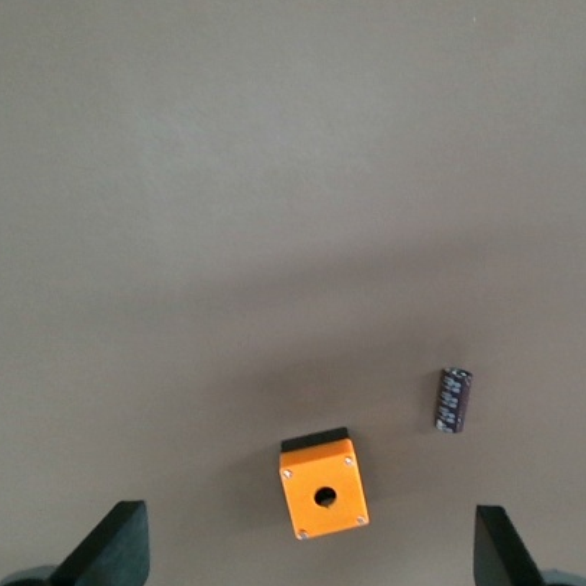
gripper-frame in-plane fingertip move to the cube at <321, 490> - 17mm to the left / 156mm down
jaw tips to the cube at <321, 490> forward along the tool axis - 371mm
